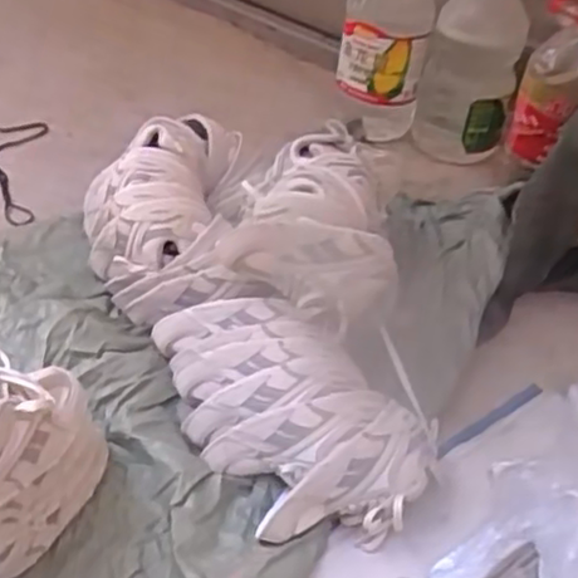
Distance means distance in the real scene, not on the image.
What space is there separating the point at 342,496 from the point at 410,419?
0.369 ft

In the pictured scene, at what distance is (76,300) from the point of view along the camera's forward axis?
1.079m

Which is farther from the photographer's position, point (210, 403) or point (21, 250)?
point (21, 250)

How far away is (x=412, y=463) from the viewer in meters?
0.850

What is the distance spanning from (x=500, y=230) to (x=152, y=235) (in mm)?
490

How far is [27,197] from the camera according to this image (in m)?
1.368

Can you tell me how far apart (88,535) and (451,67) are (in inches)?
40.51

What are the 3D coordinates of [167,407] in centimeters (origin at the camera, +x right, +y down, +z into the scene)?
(-14.9, 14.6, 97.9)

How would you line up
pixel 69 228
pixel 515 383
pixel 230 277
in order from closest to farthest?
1. pixel 230 277
2. pixel 515 383
3. pixel 69 228

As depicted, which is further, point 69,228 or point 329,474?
point 69,228

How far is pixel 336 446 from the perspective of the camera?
2.746 ft

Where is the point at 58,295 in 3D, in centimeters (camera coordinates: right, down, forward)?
(-31.8, 0.9, 109.3)

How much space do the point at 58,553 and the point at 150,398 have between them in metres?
0.220

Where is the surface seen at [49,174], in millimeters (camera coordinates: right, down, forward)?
(-416, -200, 1388)

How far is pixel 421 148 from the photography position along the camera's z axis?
5.249 feet

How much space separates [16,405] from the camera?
2.327 ft

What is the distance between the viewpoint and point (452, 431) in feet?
3.302

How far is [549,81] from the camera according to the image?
130.9 cm

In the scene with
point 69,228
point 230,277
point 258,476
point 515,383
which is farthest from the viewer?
point 69,228

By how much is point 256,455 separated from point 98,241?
0.419 m

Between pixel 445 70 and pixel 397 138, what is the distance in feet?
0.577

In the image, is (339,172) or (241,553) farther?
(339,172)

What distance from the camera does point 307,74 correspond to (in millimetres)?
1791
